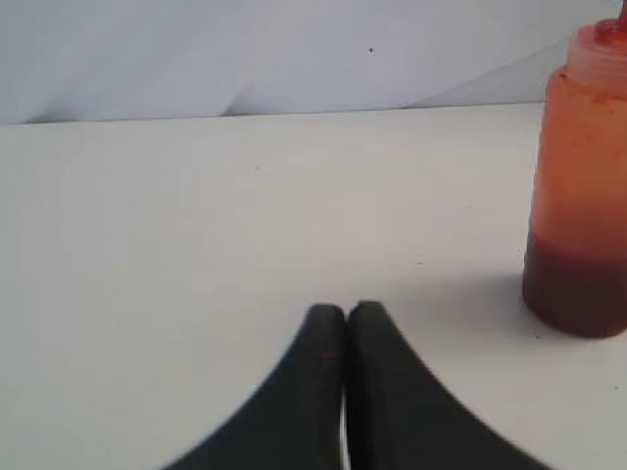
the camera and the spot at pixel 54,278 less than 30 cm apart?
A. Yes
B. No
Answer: B.
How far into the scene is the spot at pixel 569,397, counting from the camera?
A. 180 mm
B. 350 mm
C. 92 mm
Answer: B.
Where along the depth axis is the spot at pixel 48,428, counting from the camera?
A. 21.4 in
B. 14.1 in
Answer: B.
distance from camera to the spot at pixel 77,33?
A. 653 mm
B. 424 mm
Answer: A.
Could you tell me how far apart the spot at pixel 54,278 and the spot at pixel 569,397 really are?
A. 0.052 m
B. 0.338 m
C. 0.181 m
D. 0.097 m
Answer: B.
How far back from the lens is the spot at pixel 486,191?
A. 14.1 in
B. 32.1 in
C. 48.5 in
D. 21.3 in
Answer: D.
